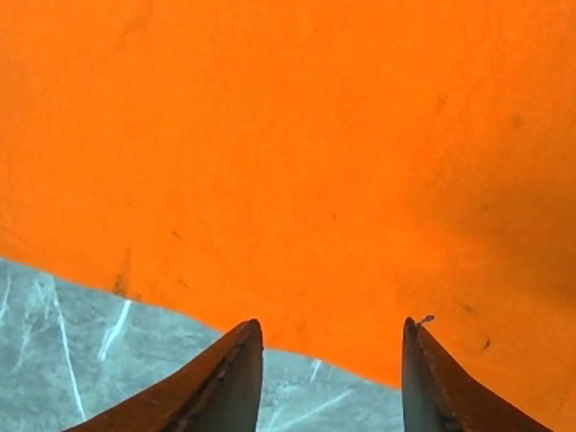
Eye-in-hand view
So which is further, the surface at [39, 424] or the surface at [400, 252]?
The surface at [39, 424]
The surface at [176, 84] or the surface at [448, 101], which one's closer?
The surface at [448, 101]
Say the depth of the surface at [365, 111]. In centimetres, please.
19 cm
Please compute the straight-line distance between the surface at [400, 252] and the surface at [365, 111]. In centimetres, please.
5 cm
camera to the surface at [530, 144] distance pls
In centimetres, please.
17 cm
